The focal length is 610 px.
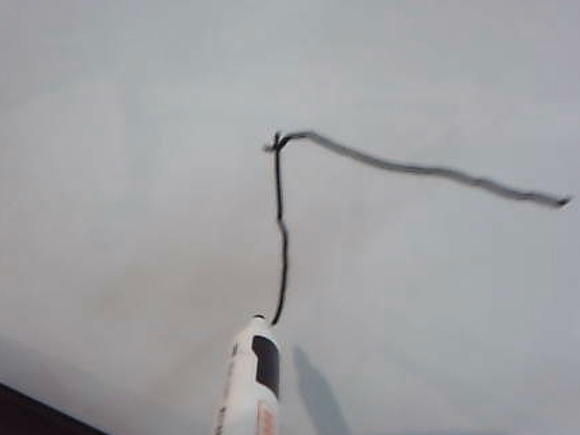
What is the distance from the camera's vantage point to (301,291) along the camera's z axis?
0.785 ft

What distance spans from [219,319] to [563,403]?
0.143m

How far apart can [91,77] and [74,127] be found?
1.13 inches

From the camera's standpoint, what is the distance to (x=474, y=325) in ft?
0.674

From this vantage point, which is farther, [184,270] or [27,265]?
[27,265]

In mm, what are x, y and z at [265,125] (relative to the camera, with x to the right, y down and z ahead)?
(-9, -31, 210)

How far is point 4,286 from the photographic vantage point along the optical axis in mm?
366

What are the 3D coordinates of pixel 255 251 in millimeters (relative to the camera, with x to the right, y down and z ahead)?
(-14, 13, 242)

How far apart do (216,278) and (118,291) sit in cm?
7.1

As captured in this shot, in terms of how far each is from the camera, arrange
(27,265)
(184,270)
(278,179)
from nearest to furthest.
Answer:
(278,179)
(184,270)
(27,265)

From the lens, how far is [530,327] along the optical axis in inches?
7.66

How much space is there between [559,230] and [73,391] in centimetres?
32.0

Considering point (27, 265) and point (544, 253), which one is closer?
point (544, 253)

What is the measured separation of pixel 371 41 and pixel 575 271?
3.48 inches

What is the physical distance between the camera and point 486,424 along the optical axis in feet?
0.735

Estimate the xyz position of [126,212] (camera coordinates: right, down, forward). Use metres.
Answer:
(-0.073, -0.002, 0.272)

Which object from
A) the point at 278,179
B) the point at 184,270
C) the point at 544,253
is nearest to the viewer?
the point at 544,253

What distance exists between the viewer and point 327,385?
0.260m

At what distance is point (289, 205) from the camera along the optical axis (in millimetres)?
221

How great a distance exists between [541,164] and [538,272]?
1.38 inches

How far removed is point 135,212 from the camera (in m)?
0.268

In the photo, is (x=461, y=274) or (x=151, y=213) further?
(x=151, y=213)

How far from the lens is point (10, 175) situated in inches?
11.97
